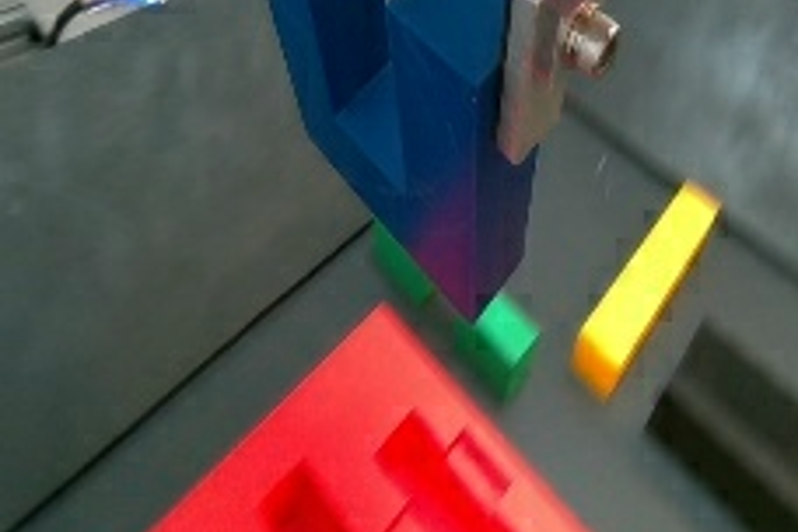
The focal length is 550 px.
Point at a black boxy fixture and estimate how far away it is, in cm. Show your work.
Position in the image: (743, 404)
Endpoints: (715, 493), (793, 399)
Size in pixels = √((793 - 715)² + (493 - 399)²) = 122 px
Real size ≈ 8.9 cm
Depth = focal length × real size / size in pixels = 550 × 8.9 / 122 = 40.1 cm
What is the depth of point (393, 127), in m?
0.20
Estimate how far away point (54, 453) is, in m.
0.36
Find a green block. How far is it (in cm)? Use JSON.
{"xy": [498, 344], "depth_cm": 41.8}
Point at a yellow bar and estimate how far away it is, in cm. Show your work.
Position in the image: (638, 295)
Endpoints: (584, 380), (703, 191)
Size in pixels = √((703 - 584)² + (380 - 191)²) = 223 px
Real size ≈ 20.8 cm
Depth = focal length × real size / size in pixels = 550 × 20.8 / 223 = 51.3 cm
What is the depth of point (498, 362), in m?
0.42
